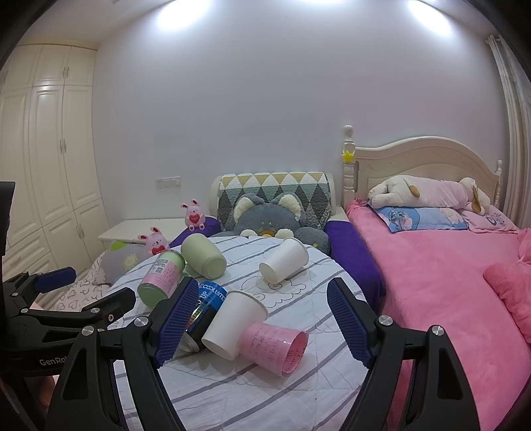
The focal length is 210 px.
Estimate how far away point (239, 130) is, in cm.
120.4
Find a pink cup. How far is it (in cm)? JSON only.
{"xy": [275, 345], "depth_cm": 20.7}
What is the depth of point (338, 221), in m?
1.037
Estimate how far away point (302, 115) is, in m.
1.104
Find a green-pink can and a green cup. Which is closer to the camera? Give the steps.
Green-pink can: pixel (161, 277), depth ~ 34.1 cm
Green cup: pixel (204, 255), depth ~ 41.4 cm
Depths: 34.1 < 41.4
Closer to the camera: green-pink can
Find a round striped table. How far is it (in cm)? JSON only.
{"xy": [239, 398], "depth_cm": 18.2}
